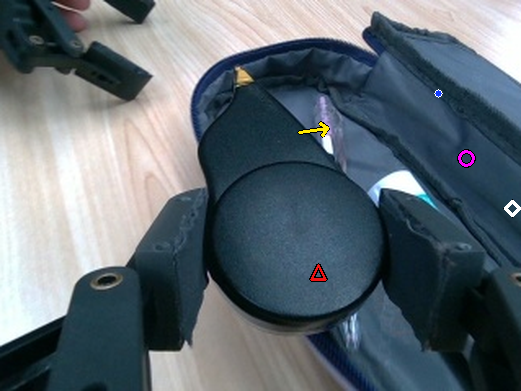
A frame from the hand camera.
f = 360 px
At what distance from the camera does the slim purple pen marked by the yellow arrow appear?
20.3 cm
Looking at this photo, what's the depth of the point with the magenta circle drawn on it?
17.6 cm
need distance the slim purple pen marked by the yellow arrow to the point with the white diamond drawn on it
9.8 cm
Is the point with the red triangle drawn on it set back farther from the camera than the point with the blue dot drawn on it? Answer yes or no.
no
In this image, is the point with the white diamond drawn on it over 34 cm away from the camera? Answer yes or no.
no
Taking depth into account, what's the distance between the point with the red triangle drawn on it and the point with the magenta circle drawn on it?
13.3 cm
